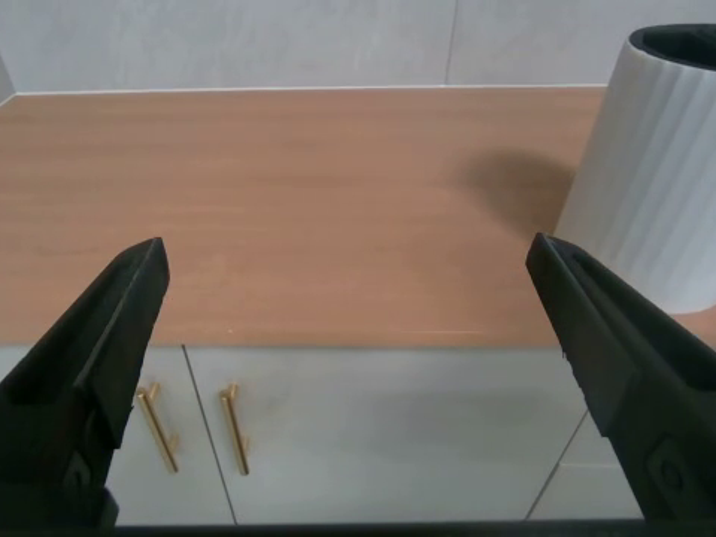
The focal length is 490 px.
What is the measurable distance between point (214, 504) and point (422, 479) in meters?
0.307

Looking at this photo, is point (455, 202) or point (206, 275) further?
point (455, 202)

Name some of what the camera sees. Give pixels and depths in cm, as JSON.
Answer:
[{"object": "holder", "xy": [682, 164], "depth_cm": 39.3}]

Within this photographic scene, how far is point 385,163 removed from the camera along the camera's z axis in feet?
2.246

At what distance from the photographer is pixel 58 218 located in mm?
549

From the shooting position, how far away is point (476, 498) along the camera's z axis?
27.27 inches

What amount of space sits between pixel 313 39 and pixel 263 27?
0.090 m

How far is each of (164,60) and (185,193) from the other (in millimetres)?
406

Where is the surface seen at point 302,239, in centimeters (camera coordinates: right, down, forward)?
(-6.3, -3.2, 53.3)

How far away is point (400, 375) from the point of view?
48.4 centimetres

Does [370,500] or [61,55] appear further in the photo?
[61,55]

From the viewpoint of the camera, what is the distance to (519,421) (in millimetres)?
553

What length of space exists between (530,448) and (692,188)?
342 millimetres

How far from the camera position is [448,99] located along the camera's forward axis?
894mm

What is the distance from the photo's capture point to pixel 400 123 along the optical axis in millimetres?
799

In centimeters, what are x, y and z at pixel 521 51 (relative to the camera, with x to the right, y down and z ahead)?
(29.1, -39.1, 90.8)

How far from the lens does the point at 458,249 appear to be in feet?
1.738

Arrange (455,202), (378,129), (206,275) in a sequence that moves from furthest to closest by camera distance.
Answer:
(378,129) > (455,202) > (206,275)
